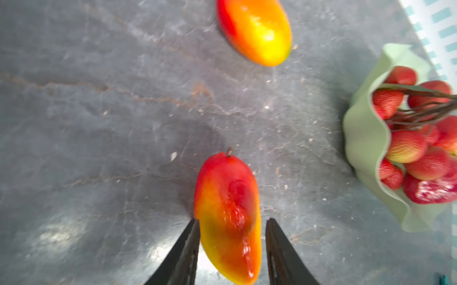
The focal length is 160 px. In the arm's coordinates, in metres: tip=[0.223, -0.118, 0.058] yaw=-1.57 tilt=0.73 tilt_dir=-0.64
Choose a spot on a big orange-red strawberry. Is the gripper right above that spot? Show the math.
Big orange-red strawberry: pixel (402, 75)
Where the gripper would land: (227, 228)
Gap right in the picture ≈ 0.248 m
Gap up in the picture ≈ 0.138 m
Picture right, in the arm's axes = (cos(yaw), sin(yaw)) = (cos(-1.57), sin(-1.57)) = (0.001, -1.000)
Picture up, in the arm's axes = (-sin(yaw), cos(yaw)) = (1.000, 0.001)
Move = gap right × picture right + gap up × picture up = 0.248 × (0.001, -1.000) + 0.138 × (1.000, 0.001) = (0.138, -0.248) m
Target = tip + move = (0.223, -0.118) + (0.138, -0.248) = (0.361, -0.366) m
Distance to move = √(0.138² + (-0.248)²) = 0.284 m
Lined up (within 0.02 m)? 0.284 ≥ 0.02, so no
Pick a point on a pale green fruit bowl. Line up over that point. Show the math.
Pale green fruit bowl: pixel (367, 132)
Where the gripper would land: (227, 228)
Gap right in the picture ≈ 0.172 m
Gap up in the picture ≈ 0.065 m
Picture right, in the arm's axes = (cos(yaw), sin(yaw)) = (cos(-1.57), sin(-1.57)) = (0.001, -1.000)
Picture up, in the arm's axes = (-sin(yaw), cos(yaw)) = (1.000, 0.001)
Move = gap right × picture right + gap up × picture up = 0.172 × (0.001, -1.000) + 0.065 × (1.000, 0.001) = (0.065, -0.172) m
Target = tip + move = (0.223, -0.118) + (0.065, -0.172) = (0.288, -0.290) m
Distance to move = √(0.065² + (-0.172)²) = 0.184 m
Already lined up (within 0.02 m)? 0.184 ≥ 0.02, so no
